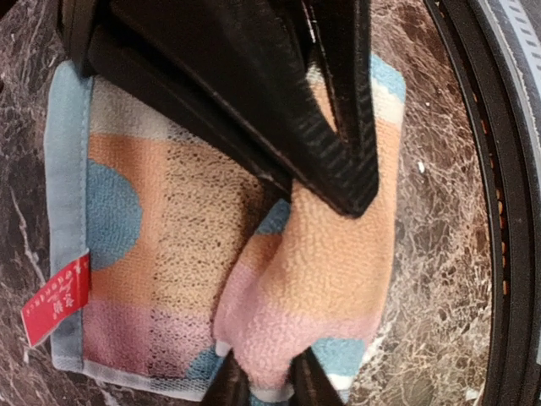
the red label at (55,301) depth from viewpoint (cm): 7.5
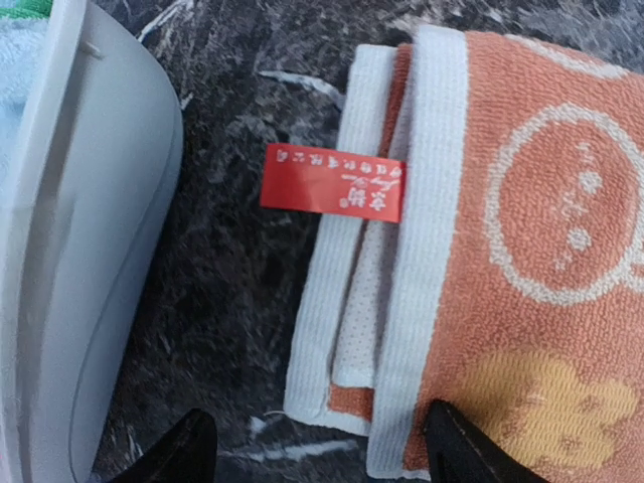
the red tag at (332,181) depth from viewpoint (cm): 8.4
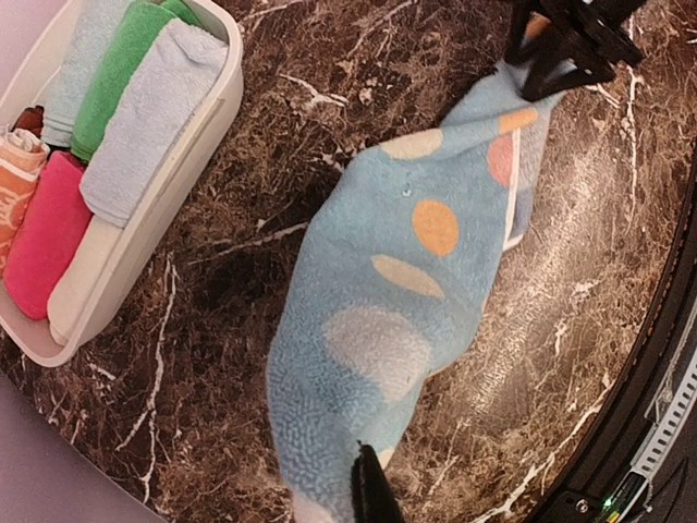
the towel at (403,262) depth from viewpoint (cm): 25.2
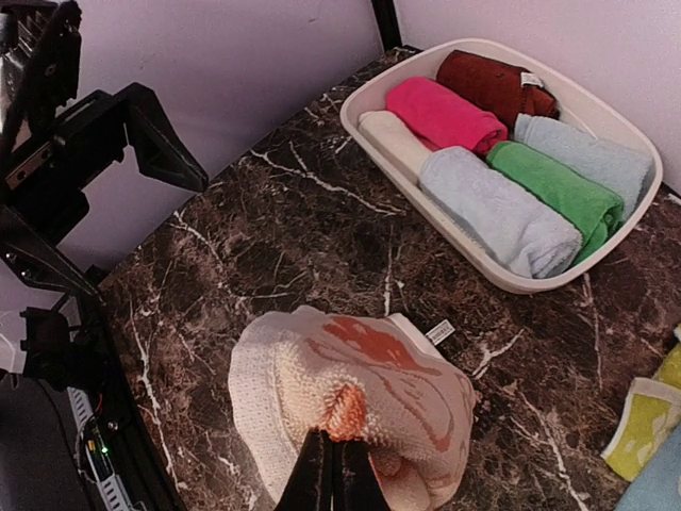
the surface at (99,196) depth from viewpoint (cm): 50.0
